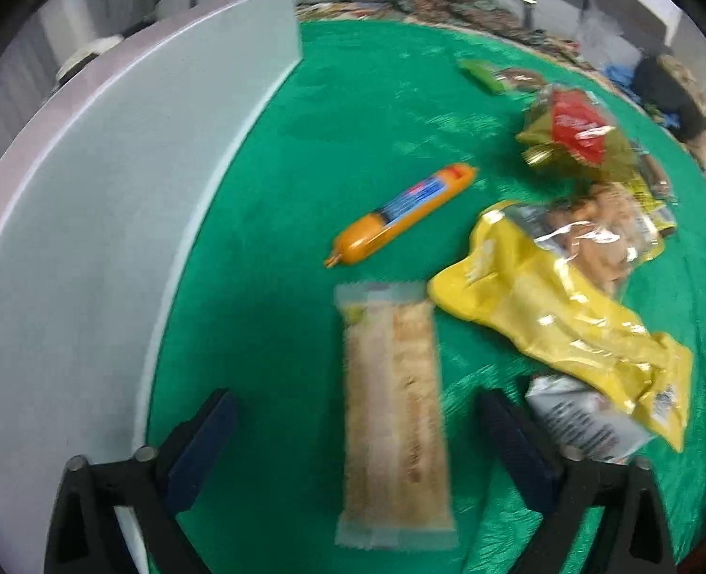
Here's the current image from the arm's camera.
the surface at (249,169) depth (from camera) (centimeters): 17.2
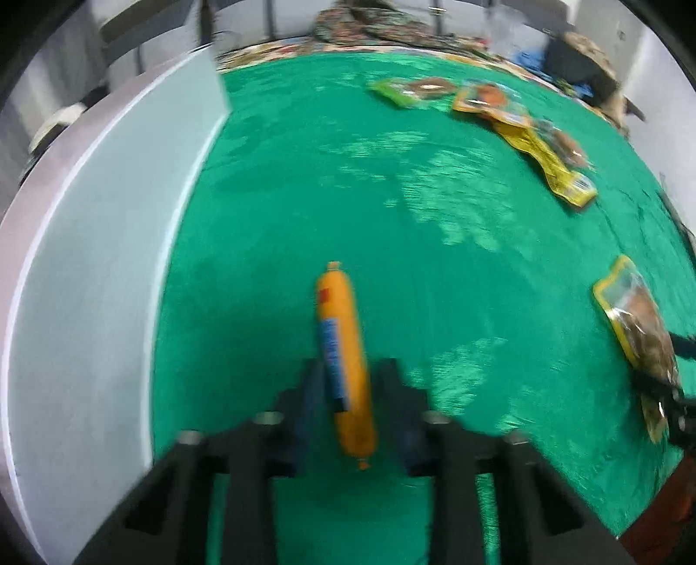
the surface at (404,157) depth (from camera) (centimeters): 19.6
